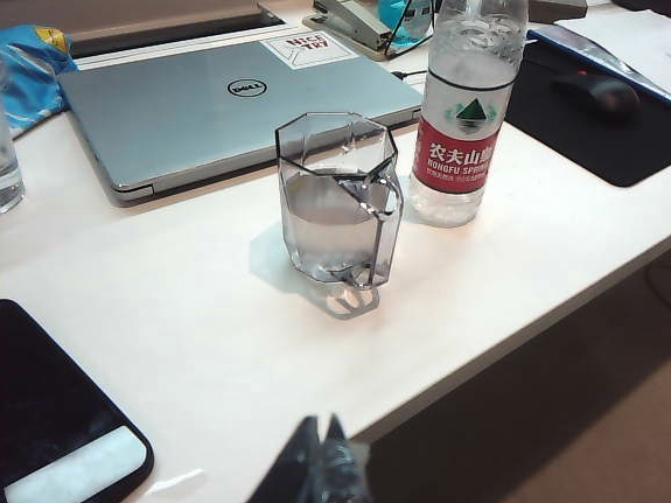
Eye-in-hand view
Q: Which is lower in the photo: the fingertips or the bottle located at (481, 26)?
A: the fingertips
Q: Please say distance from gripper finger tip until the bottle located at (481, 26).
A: 0.31 metres
